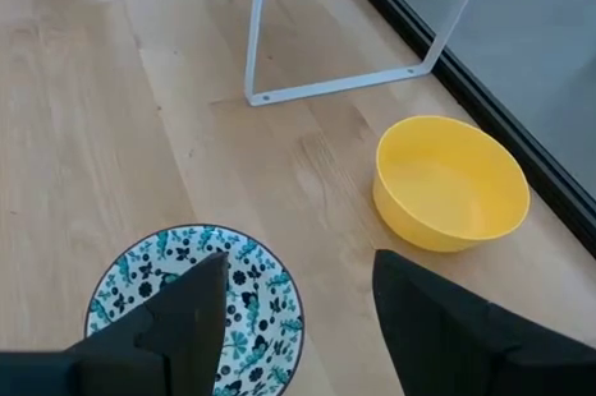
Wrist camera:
Query: Along the gripper's forward direction, how far do the fingertips have left to the yellow mini bowl at x=450, y=189, in centimeters? Use a full sentence.
Result: The approach depth from the fingertips to the yellow mini bowl at x=450, y=189 is about 24.7 centimetres.
Query: Distance, please: fingertips to the patterned bowl at x=265, y=314. [centimeters] Use a full sentence.
Result: From the fingertips, the distance to the patterned bowl at x=265, y=314 comes to 16.6 centimetres.
Query: does the gripper need to shift right to line up with the yellow mini bowl at x=450, y=189
(Y/N)
Result: Y
